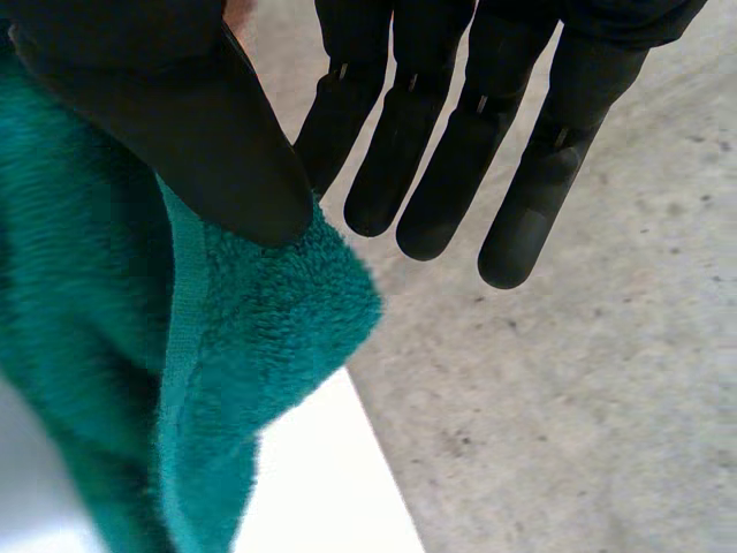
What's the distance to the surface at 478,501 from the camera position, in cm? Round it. 41 cm
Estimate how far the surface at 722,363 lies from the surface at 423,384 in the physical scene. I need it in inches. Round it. 10 in
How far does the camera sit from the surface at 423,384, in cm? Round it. 45 cm
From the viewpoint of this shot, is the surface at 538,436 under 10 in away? no
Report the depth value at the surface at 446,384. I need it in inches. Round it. 17 in
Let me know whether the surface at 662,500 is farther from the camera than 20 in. no
